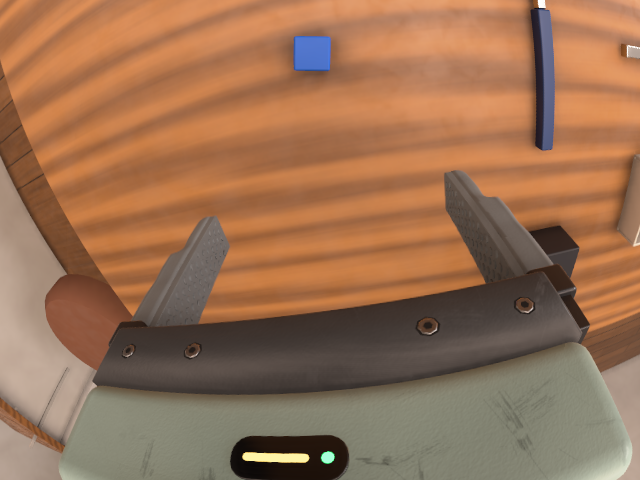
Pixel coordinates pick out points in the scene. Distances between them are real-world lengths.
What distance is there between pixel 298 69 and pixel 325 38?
34mm

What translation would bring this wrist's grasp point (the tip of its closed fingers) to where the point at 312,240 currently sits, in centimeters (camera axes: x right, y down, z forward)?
(-1.3, 1.4, 22.1)

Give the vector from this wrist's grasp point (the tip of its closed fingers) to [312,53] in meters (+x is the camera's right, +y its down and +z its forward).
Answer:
(-0.011, -0.137, 0.079)

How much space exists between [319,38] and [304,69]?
29 mm

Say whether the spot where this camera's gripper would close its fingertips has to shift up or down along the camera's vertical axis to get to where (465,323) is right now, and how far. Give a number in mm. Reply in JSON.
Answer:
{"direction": "down", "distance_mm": 30}

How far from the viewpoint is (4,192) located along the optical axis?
1.10 m

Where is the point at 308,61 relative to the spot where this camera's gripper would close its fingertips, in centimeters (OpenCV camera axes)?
(-1.4, -13.2, 8.3)

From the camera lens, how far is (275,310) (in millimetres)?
444

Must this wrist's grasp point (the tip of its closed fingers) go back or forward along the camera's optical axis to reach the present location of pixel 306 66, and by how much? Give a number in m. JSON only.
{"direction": "forward", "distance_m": 0.085}

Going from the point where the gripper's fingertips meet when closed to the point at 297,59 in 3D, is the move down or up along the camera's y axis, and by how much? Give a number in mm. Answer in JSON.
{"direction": "up", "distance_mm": 133}

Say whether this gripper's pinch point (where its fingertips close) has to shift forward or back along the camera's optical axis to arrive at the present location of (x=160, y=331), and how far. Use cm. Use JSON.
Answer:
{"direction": "back", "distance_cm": 7.9}

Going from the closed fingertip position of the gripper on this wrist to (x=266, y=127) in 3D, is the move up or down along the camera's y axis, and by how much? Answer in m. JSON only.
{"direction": "up", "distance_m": 0.096}

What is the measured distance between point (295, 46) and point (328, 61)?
1.17 inches

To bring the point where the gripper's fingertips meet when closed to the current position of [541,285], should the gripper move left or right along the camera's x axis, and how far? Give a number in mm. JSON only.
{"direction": "right", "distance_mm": 42}

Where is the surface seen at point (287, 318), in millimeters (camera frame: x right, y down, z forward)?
(-7, 17, 68)

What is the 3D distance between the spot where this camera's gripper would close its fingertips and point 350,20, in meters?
0.20

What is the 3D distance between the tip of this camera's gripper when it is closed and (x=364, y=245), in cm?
22.9

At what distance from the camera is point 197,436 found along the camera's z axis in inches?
1.83

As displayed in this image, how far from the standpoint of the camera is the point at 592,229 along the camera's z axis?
0.35 metres

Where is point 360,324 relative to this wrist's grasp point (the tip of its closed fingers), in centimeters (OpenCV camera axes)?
(0.3, 3.1, -9.0)
